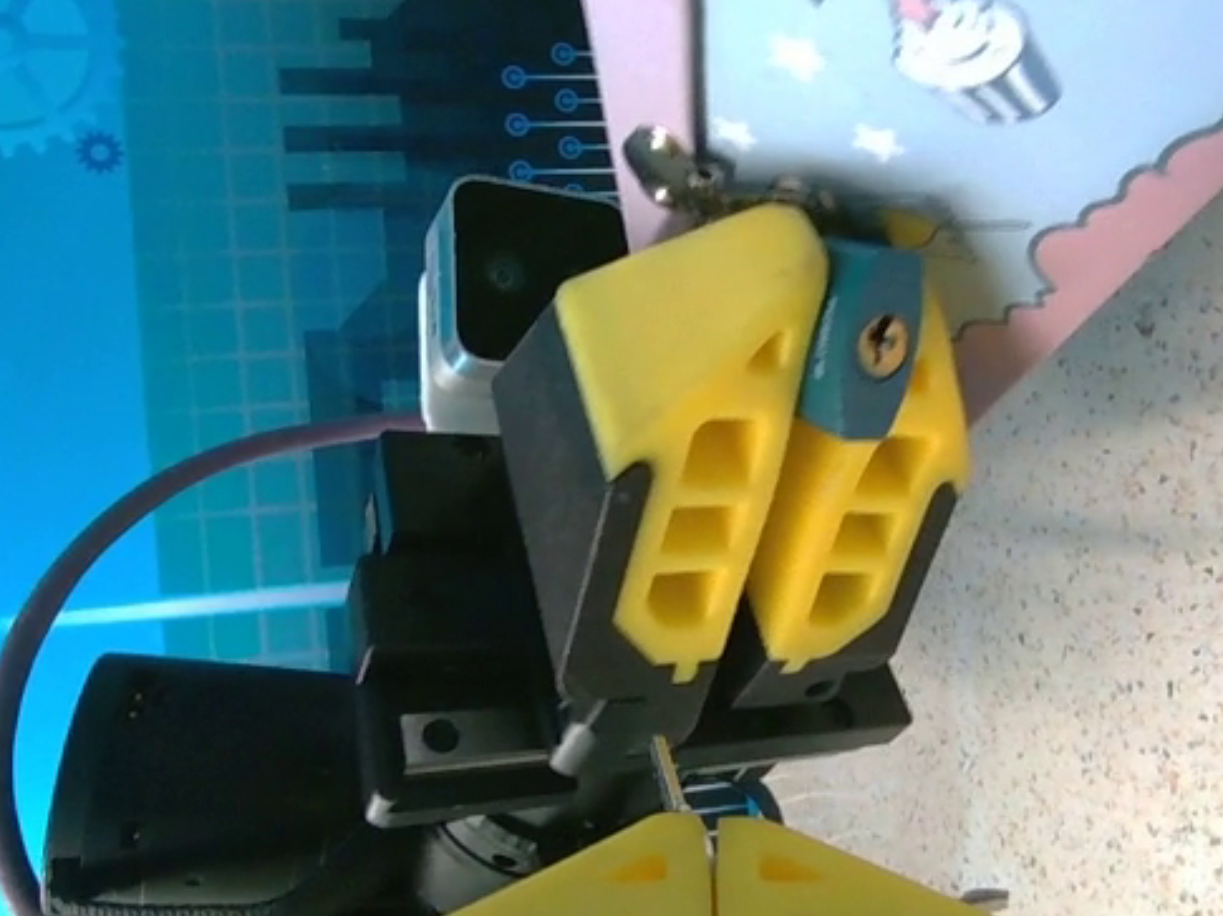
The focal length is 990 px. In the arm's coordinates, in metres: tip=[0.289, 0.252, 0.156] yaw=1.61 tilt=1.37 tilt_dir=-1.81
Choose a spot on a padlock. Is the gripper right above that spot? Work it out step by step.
Padlock: pixel (866, 357)
Where the gripper would land: right of the image
Error right in the image ≈ -0.036 m
Error up in the image ≈ 0.046 m
Image right, in the arm's axes = (cos(yaw), sin(yaw)) = (cos(1.61), sin(1.61)) = (-0.039, 0.999)
Image up, in the arm's axes = (-sin(yaw), cos(yaw)) = (-0.999, -0.039)
Move = error right * image right + error up * image up = -0.036 * (-0.039, 0.999) + 0.046 * (-0.999, -0.039) = (-0.045, -0.038) m
Goal = tip + move = (0.289, 0.252) + (-0.045, -0.038) = (0.244, 0.214) m
Distance to move = sqrt((-0.045)^2 + (-0.038)^2) = 0.059 m
Lined up (within 0.02 m)? 0.059 >= 0.02, so no
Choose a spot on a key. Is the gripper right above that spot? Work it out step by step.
Key: pixel (666, 770)
Where the gripper would land: right of the image
Error right in the image ≈ -0.057 m
Error up in the image ≈ -0.017 m
Image right, in the arm's axes = (cos(yaw), sin(yaw)) = (cos(1.61), sin(1.61)) = (-0.039, 0.999)
Image up, in the arm's axes = (-sin(yaw), cos(yaw)) = (-0.999, -0.039)
Move = error right * image right + error up * image up = -0.057 * (-0.039, 0.999) + (-0.017) * (-0.999, -0.039) = (0.019, -0.056) m
Goal = tip + move = (0.289, 0.252) + (0.019, -0.056) = (0.308, 0.196) m
Distance to move = sqrt(0.019^2 + (-0.056)^2) = 0.059 m
Lined up (within 0.02 m)? 0.059 >= 0.02, so no
